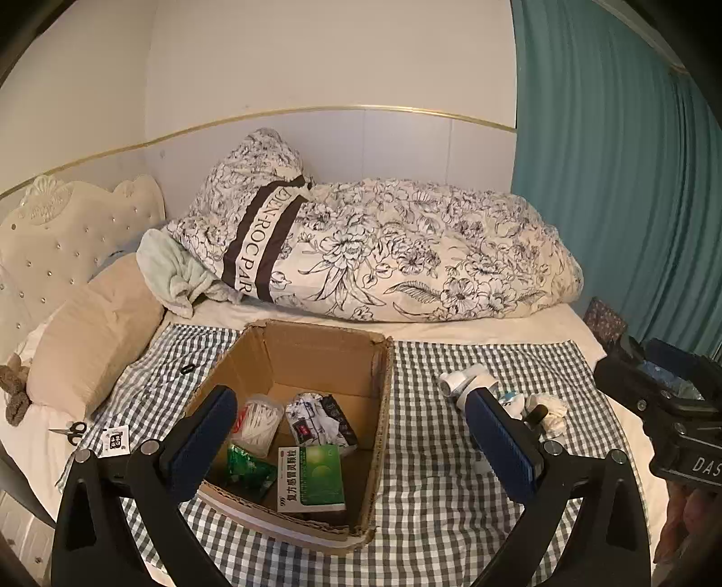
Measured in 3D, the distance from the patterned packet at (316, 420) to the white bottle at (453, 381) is 25.0 cm.
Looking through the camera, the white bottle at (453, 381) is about 46.7 cm away.
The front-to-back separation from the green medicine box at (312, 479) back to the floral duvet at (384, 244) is 37.4 cm.
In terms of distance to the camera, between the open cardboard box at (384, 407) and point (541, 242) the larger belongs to point (541, 242).
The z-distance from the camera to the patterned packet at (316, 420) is 39.8 cm.
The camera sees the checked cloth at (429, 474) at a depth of 35.0 cm.
